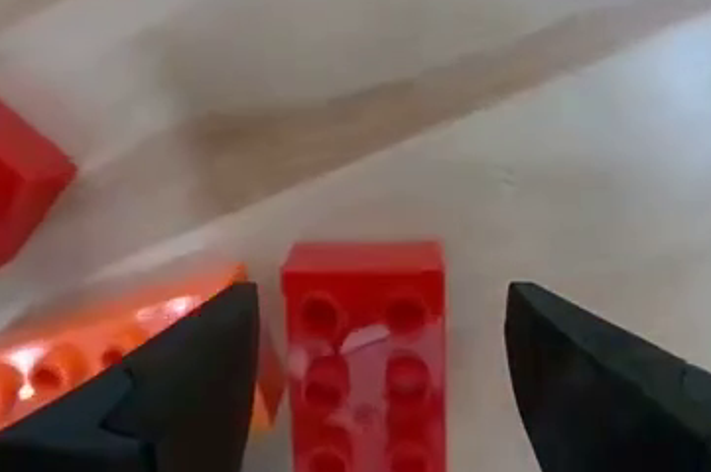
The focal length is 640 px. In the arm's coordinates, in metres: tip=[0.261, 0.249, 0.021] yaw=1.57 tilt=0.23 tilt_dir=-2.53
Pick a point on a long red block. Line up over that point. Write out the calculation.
Long red block: pixel (365, 386)
Going straight down, the gripper lands at: (390, 310)
Error right in the image ≈ -0.005 m
Error up in the image ≈ -0.015 m
Image right, in the arm's axes = (cos(yaw), sin(yaw)) = (cos(1.57), sin(1.57)) = (0.001, 1.000)
Image up, in the arm's axes = (-sin(yaw), cos(yaw)) = (-1.000, 0.001)
Move = error right × image right + error up × image up = -0.005 × (0.001, 1.000) + (-0.015) × (-1.000, 0.001) = (0.015, -0.005) m
Goal = tip + move = (0.261, 0.249) + (0.015, -0.005) = (0.276, 0.244) m
Length of the move = √(0.015² + (-0.005)²) = 0.016 m
Lined up before moving (within 0.02 m)? 0.016 < 0.02, so yes
